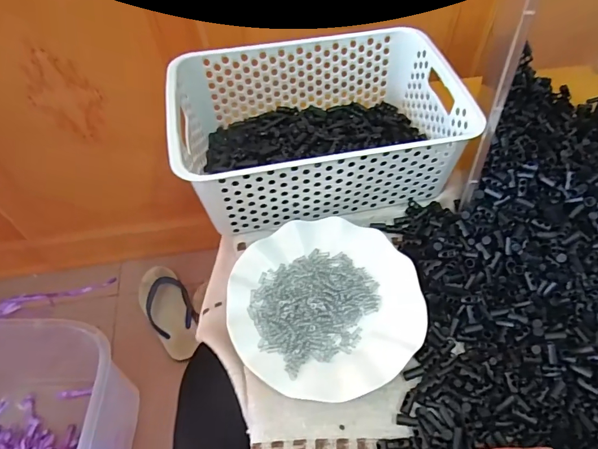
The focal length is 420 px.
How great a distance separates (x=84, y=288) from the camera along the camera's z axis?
994mm

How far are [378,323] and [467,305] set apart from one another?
88mm

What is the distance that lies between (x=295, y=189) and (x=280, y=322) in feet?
0.429

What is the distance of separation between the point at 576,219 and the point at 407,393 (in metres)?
0.242

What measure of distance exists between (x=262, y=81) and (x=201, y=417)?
0.387 metres

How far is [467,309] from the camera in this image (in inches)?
15.49

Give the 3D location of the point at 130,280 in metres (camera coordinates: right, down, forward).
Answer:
(-0.398, 0.134, 1.016)

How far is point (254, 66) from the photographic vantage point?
51.3 centimetres

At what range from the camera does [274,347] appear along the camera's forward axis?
1.264 ft

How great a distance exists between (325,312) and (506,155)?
0.237m

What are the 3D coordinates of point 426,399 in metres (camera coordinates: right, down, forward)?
(0.111, 0.153, 0.360)

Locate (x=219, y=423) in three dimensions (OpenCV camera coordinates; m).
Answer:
(-0.073, 0.185, 0.393)

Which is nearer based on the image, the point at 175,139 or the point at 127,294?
the point at 175,139

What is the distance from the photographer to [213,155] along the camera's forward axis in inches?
20.32

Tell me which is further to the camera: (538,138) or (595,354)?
(538,138)

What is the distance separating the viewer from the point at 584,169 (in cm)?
40.5

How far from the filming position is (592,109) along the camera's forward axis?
47.3 centimetres

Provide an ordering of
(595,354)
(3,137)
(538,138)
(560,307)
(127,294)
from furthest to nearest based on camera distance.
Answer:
(127,294), (3,137), (538,138), (560,307), (595,354)

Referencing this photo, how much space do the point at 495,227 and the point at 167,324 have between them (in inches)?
29.32

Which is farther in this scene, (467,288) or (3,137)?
(3,137)

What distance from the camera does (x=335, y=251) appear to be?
17.59 inches

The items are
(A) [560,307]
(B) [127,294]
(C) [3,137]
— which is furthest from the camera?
(B) [127,294]

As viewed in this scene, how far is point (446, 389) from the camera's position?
0.356m
